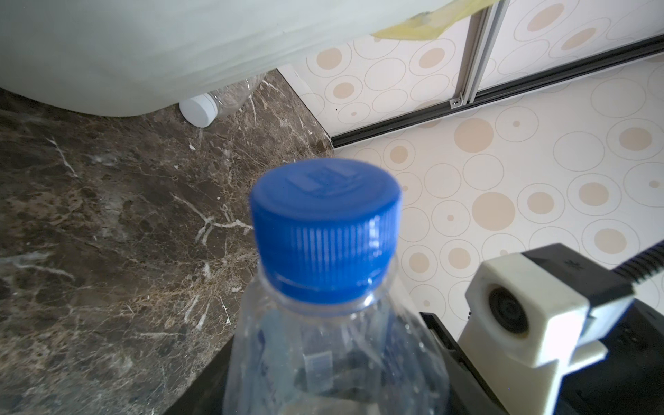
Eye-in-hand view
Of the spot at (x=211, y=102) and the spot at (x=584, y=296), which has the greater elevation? spot at (x=584, y=296)
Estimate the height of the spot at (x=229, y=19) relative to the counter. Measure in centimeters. 14.4
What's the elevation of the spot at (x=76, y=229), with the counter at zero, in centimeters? 0.0
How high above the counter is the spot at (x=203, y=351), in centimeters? 0.0
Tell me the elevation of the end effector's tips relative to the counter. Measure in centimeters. 16.3
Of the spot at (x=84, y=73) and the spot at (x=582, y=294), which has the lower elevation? spot at (x=84, y=73)
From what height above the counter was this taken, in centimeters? 20.3
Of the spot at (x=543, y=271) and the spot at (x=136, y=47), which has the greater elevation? spot at (x=543, y=271)
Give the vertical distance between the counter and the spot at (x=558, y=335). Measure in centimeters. 24.5
